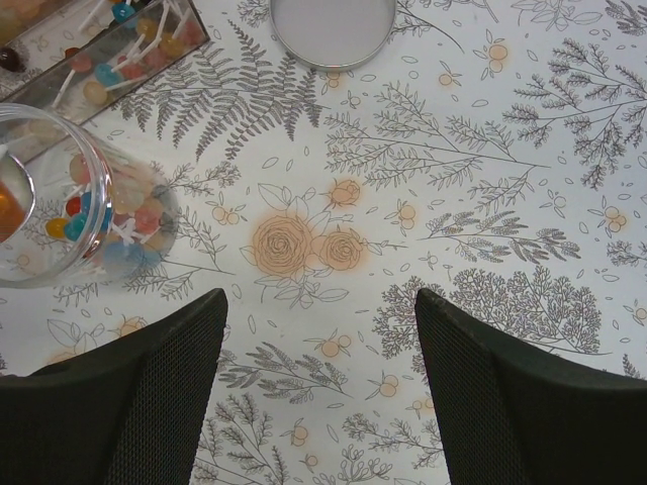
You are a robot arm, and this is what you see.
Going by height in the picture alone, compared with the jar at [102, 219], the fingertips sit lower.
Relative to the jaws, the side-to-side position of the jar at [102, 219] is 102 millimeters left.
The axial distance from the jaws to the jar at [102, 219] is 47 millimeters.
